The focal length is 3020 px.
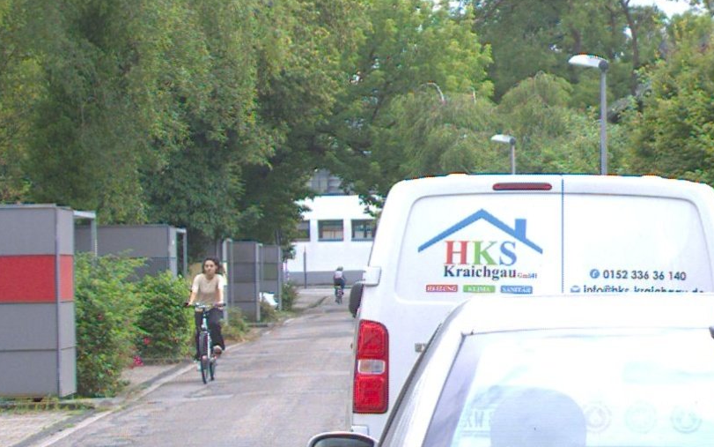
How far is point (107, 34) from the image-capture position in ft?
167

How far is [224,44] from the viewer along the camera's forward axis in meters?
50.3

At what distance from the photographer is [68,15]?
49573mm

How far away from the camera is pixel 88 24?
49683 mm

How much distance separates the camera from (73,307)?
115 ft

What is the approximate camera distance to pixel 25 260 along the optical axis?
3521cm

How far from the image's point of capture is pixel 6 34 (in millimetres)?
51158

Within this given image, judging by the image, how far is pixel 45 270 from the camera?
35192 mm

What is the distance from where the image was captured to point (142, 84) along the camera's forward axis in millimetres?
50363
